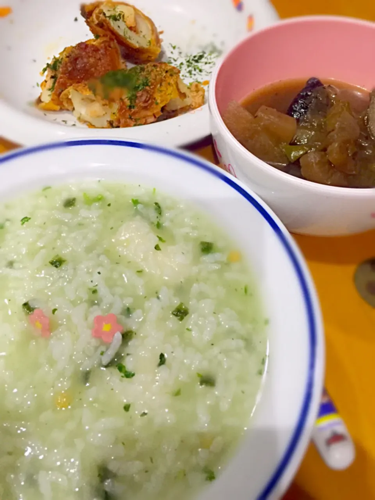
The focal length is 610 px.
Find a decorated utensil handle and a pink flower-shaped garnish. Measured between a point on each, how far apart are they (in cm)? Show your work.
Decorated utensil handle: pixel (332, 436), depth ≈ 25.9 cm
Pink flower-shaped garnish: pixel (106, 327), depth ≈ 29.9 cm
Offset in the image plane ≈ 10.9 cm
Depth offset = 29.9 - 25.9 = 4.0 cm
Total distance = √(offset in the image plane² + depth offset²) = √(10.9² + 4.0²) = 11.6 cm
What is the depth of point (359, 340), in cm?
33.8
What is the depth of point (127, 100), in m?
0.430
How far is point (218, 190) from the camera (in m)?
0.332
